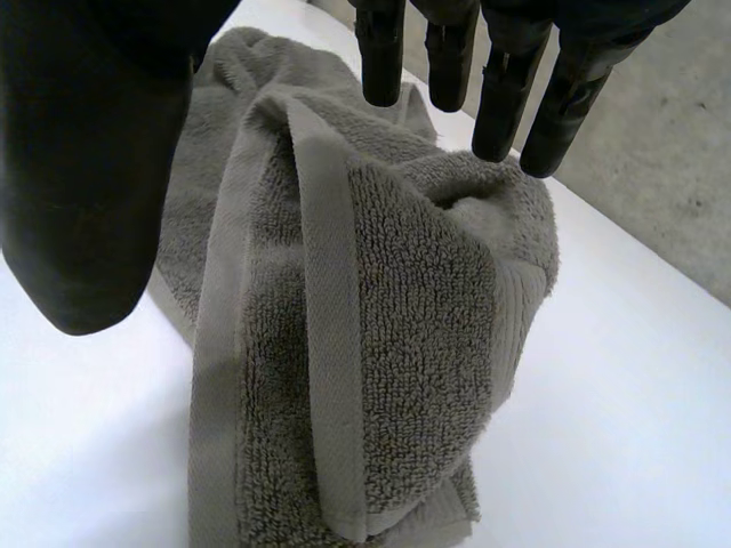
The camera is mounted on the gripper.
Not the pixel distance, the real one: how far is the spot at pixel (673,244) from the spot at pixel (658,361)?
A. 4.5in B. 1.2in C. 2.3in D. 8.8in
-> D. 8.8in
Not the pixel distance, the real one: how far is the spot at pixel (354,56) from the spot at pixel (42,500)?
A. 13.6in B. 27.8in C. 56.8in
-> B. 27.8in
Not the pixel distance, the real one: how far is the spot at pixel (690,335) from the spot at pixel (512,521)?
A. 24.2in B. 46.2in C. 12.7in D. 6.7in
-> C. 12.7in
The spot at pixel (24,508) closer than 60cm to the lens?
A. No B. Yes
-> B. Yes
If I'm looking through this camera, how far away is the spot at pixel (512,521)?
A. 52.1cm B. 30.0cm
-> B. 30.0cm
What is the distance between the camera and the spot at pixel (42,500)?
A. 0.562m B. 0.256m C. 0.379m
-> B. 0.256m
